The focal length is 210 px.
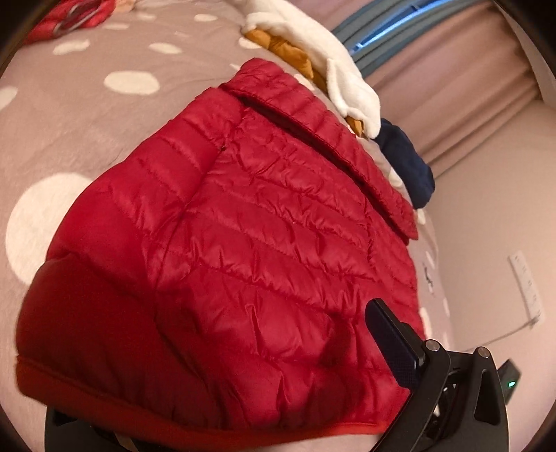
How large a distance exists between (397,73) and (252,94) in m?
1.32

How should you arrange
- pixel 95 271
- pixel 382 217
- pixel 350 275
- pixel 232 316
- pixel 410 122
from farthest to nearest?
1. pixel 410 122
2. pixel 382 217
3. pixel 350 275
4. pixel 232 316
5. pixel 95 271

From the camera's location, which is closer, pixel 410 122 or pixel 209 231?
pixel 209 231

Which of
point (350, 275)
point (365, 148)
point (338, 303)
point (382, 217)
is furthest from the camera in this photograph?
point (365, 148)

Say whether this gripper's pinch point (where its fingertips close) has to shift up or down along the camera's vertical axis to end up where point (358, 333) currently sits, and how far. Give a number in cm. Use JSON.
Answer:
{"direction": "down", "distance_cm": 2.6}

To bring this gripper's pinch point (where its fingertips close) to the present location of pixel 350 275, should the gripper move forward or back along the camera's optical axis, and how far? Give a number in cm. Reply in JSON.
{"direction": "forward", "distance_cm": 2.3}

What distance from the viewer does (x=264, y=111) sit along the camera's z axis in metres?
0.22

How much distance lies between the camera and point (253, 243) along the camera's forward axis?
0.401ft

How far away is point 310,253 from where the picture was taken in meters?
0.15

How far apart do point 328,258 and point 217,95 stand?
0.20 metres

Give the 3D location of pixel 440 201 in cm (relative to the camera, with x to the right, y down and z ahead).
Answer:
(116.2, -26.5, 118.0)

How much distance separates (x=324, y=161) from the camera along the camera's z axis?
235mm

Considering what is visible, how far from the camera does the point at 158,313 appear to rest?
0.258 feet

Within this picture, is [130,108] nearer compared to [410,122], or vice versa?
[130,108]

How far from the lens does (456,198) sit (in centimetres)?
106.9

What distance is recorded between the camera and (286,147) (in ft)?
0.67

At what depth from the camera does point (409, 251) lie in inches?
17.85

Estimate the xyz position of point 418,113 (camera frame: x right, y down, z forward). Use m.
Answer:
(0.933, -0.825, 1.004)

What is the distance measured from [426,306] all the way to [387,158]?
18.78 inches

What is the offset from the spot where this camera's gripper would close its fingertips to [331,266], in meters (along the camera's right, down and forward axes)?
(0.040, -0.016, 0.019)

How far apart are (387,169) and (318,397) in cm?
65.2

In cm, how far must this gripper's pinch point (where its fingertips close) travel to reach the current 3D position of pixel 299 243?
3.8

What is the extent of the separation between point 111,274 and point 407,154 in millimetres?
781

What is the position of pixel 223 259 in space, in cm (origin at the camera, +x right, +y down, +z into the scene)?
(-2.7, 1.0, 10.5)

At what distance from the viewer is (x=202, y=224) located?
0.362 feet

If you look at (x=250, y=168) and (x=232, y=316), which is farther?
(x=250, y=168)

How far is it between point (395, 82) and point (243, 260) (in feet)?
4.85
